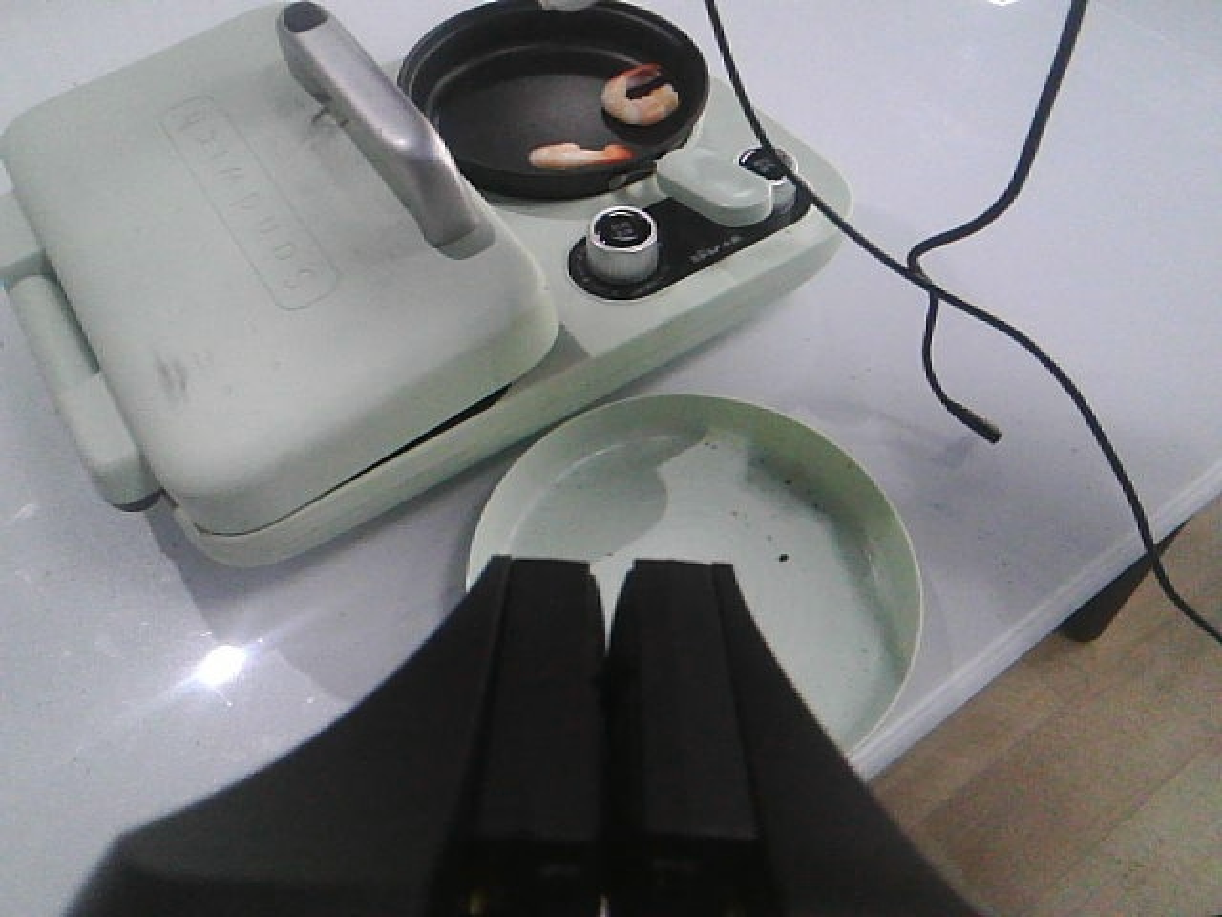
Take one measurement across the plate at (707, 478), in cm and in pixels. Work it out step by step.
True span ≈ 18.0 cm
Opposite edges: (526, 453), (919, 630)
Span in the image = √((919 − 526)² + (630 − 453)²) = 431 px
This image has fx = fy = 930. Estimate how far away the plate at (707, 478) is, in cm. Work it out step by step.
Distance = focal length × true span ÷ span in the image = 930 × 18.0 ÷ 431 = 38.8 cm
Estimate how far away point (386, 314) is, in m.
0.357
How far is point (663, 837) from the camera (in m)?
0.071
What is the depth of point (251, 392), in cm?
34.1
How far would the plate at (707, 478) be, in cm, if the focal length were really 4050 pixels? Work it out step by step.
Distance = focal length × true span ÷ span in the image = 4050 × 18.0 ÷ 431 = 169.1 cm
